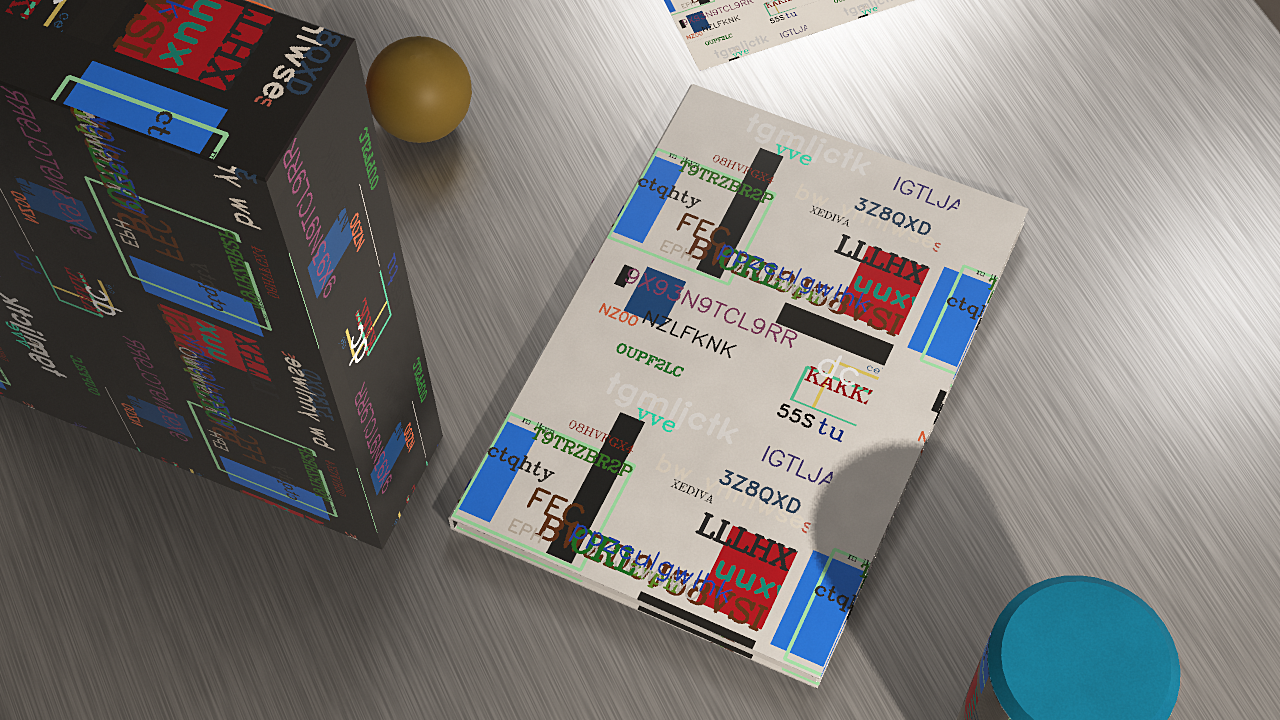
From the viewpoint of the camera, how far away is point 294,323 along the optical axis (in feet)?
2.228

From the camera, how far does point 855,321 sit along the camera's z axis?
2.886ft

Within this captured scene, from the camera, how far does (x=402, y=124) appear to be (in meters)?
0.911

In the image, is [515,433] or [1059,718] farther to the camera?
[515,433]

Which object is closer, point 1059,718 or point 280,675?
point 1059,718

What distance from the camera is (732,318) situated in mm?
881

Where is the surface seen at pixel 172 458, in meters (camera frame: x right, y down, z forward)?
(-0.199, 0.042, 0.856)

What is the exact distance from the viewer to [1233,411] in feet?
2.856

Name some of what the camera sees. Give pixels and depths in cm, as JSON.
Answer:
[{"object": "ball", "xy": [418, 89], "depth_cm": 90.3}]

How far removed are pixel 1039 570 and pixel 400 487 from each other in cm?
26.8

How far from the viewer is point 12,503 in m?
0.856

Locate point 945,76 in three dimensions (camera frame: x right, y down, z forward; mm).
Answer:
(146, -135, 957)

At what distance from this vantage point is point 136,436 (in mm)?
851

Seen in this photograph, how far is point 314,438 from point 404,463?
7.1 cm

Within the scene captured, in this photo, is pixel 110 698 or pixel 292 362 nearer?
pixel 292 362

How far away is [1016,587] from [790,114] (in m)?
0.254

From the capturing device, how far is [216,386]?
761 millimetres

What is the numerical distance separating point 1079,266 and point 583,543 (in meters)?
0.262
